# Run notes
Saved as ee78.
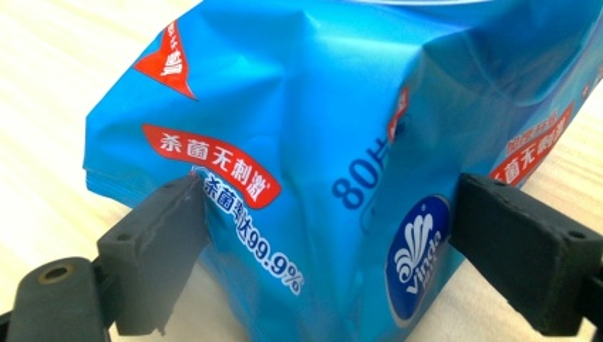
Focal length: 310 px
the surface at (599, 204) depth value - 130 millimetres
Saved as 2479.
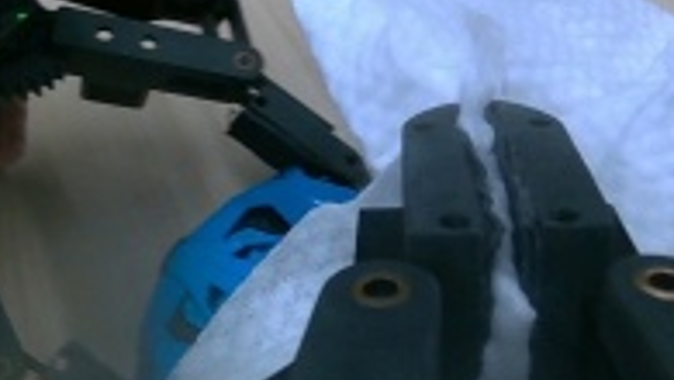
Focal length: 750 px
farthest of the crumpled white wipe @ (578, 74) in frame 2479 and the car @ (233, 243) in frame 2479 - the car
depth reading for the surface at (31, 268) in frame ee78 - 115 millimetres
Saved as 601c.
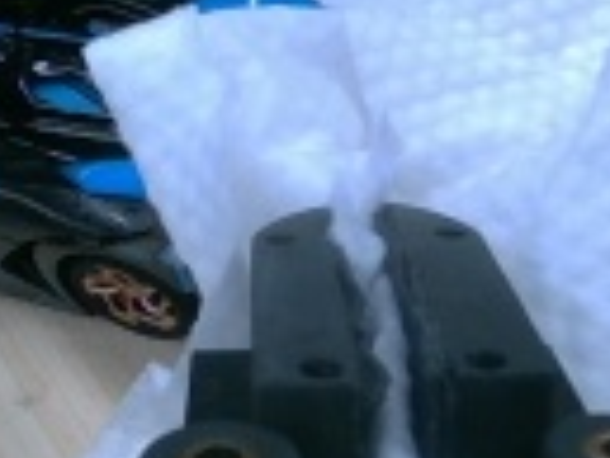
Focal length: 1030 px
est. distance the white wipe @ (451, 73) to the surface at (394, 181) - 19 millimetres
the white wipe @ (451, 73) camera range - 124 millimetres
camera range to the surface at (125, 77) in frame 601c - 120 millimetres
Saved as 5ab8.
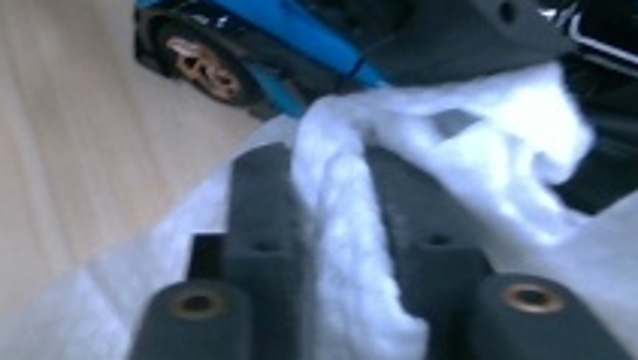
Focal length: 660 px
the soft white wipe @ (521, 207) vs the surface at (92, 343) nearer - the soft white wipe @ (521, 207)
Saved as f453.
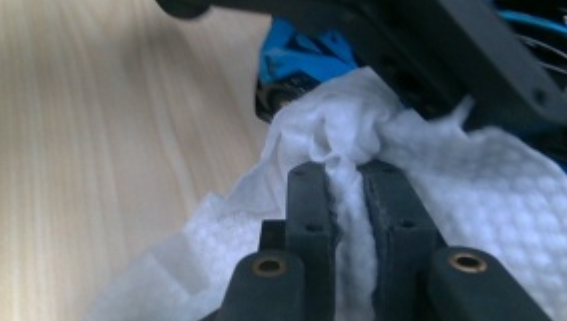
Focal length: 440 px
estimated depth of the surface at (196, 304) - 103 millimetres
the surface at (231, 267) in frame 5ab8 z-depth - 67 millimetres
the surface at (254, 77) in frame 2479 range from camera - 187 millimetres
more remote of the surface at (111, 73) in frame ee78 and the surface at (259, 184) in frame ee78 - the surface at (111, 73) in frame ee78
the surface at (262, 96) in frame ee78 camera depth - 74 millimetres
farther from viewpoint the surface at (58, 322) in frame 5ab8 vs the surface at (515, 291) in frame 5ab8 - the surface at (58, 322) in frame 5ab8
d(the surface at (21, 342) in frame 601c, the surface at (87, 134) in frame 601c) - 40 millimetres
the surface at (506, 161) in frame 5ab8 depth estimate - 78 millimetres
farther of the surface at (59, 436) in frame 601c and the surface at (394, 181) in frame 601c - the surface at (59, 436) in frame 601c
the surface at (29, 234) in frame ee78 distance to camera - 122 millimetres
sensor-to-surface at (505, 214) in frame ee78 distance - 70 millimetres
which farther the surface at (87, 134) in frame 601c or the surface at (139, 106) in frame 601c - the surface at (87, 134) in frame 601c
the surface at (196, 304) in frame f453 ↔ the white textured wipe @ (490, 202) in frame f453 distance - 69 millimetres
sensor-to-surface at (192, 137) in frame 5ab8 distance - 131 millimetres
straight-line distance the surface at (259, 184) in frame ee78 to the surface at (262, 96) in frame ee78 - 21 millimetres
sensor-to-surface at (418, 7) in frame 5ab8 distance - 72 millimetres
